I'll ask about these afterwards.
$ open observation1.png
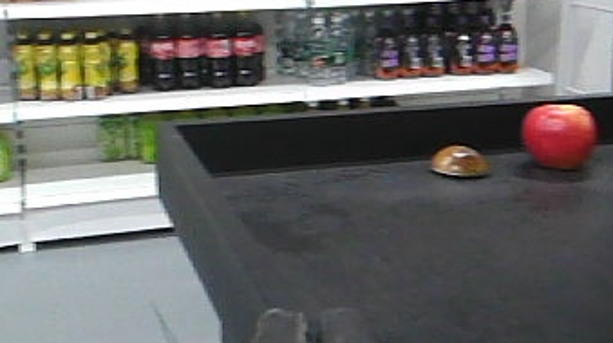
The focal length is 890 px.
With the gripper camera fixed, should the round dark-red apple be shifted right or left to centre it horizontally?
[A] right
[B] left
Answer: [B] left
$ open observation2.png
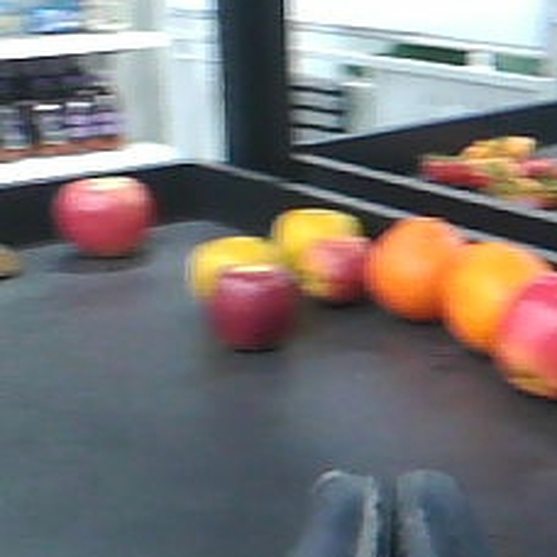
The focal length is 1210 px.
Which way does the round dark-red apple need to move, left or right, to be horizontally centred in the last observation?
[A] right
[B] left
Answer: [A] right
